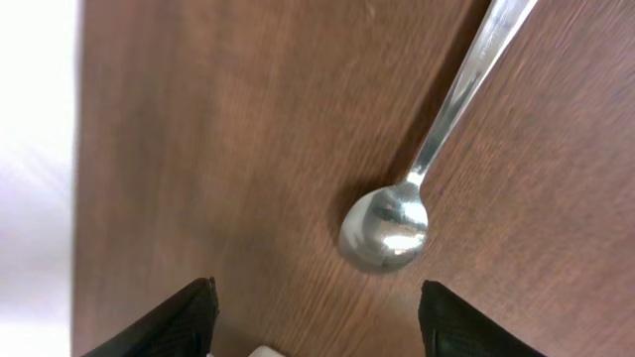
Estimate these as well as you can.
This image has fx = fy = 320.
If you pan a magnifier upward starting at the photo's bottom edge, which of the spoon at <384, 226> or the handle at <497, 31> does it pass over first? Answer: The spoon.
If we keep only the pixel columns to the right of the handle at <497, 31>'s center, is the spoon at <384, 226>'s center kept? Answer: No.
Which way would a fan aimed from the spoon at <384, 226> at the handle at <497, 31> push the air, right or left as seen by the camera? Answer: Right.
